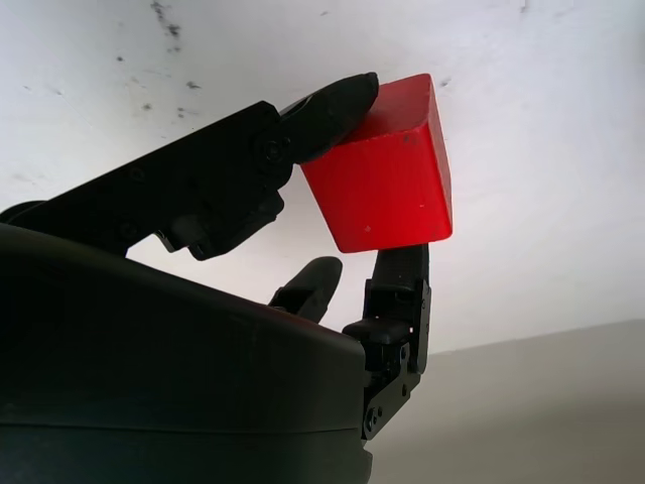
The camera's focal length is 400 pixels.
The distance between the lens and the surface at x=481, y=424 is 81.6 cm.
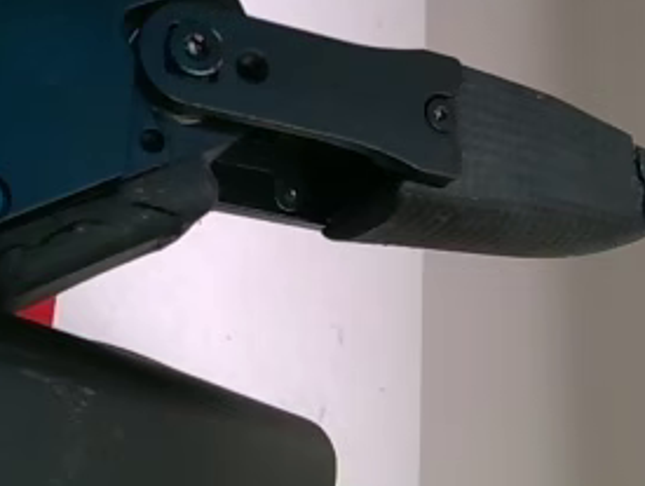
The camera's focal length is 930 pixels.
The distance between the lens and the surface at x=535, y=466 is 74.3 cm.
